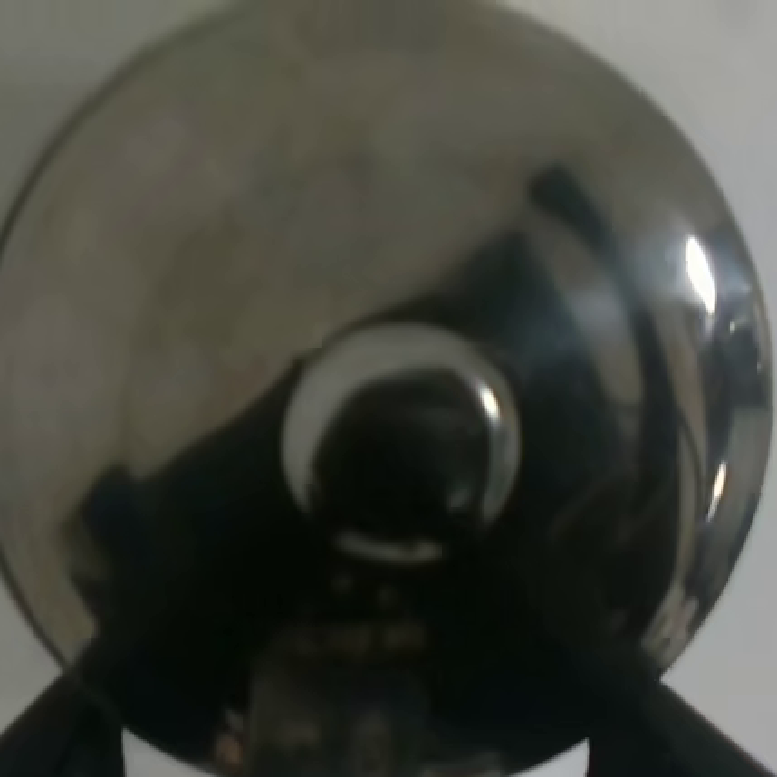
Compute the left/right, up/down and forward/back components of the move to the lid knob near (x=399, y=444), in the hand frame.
Your fingertips get to the lid knob near (x=399, y=444) if you move the hand 0.2 cm to the right, 4.0 cm up and 1.6 cm back.
